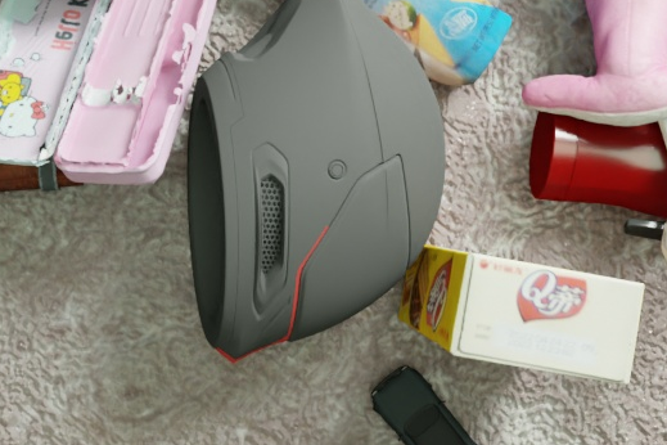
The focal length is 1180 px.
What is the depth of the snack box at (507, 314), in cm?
78.8
